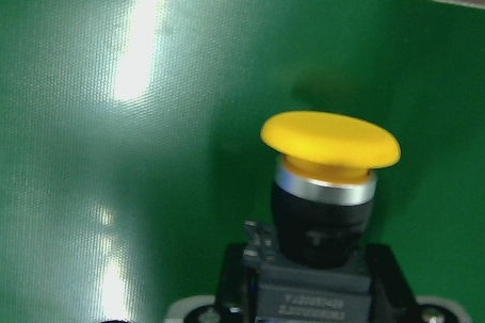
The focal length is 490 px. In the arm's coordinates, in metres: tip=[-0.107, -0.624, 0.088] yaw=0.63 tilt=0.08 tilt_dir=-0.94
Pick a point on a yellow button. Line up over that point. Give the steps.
Yellow button: pixel (329, 141)
Where the gripper would land: (315, 272)
Error right in the image ~ 0.004 m
Error up in the image ~ 0.048 m
Image right, in the arm's axes = (cos(yaw), sin(yaw)) = (cos(0.63), sin(0.63)) = (0.808, 0.589)
Image up, in the arm's axes = (-sin(yaw), cos(yaw)) = (-0.589, 0.808)
Move = error right * image right + error up * image up = 0.004 * (0.808, 0.589) + 0.048 * (-0.589, 0.808) = (-0.025, 0.041) m
New position = tip + move = (-0.107, -0.624) + (-0.025, 0.041) = (-0.132, -0.583) m
Distance to move = sqrt((-0.025)**2 + 0.041**2) = 0.048 m
Already lined up (within 0.02 m)? 0.048 >= 0.02, so no
